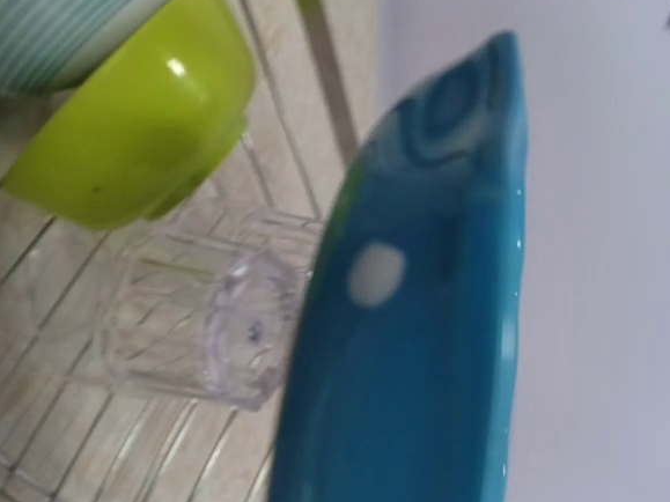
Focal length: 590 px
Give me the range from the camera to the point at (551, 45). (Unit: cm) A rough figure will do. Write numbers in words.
Fifty-six centimetres

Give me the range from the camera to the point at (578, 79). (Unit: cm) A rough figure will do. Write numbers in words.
Fifty-five centimetres

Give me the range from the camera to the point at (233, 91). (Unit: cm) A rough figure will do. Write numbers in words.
Twenty centimetres

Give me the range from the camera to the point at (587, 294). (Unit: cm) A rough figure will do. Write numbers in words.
Sixty-one centimetres

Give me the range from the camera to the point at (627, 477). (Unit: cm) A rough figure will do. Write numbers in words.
Sixty-four centimetres

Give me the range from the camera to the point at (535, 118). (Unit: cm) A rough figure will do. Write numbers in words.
Fifty-eight centimetres

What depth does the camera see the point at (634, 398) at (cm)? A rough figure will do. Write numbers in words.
Sixty-one centimetres

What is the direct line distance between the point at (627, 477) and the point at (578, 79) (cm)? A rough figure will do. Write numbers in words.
Forty-six centimetres

